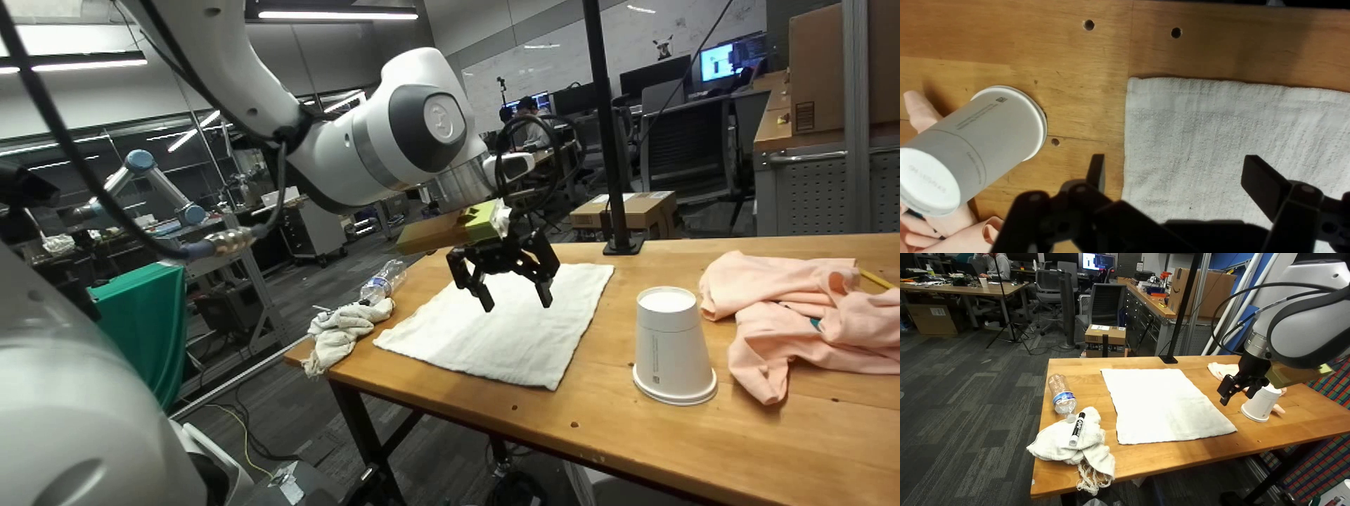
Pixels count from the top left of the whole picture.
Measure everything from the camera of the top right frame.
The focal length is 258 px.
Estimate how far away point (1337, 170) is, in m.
0.259
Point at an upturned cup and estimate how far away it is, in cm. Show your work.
Pixel: (991, 130)
Endpoints: (944, 118), (991, 184)
Size in the image = √((991 - 944)² + (184 - 118)²) = 81 px
Physical size ≈ 7.0 cm
Distance from the camera = focal length · physical size / size in the image = 258 · 7.0 / 81 = 22.3 cm
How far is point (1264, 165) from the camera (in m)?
0.139
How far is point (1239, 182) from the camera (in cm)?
28.1
